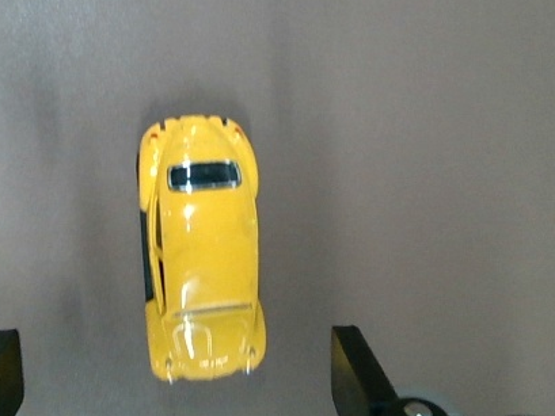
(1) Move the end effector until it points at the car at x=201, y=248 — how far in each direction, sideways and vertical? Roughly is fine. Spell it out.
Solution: Seven millimetres to the right / eighteen millimetres up
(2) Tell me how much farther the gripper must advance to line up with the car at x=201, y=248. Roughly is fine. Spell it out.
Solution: Thirty-two millimetres
